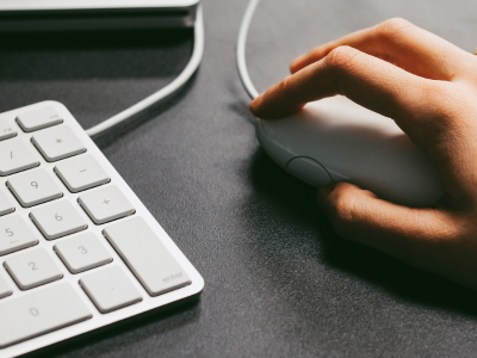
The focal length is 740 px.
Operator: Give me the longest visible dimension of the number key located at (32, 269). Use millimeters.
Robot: I'd say 18 millimeters.
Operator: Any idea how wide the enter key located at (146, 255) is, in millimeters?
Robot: Roughly 14 millimeters.
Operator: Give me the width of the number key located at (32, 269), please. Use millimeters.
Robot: Something like 13 millimeters.
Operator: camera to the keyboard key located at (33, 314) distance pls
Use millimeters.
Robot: Its depth is about 232 millimeters.
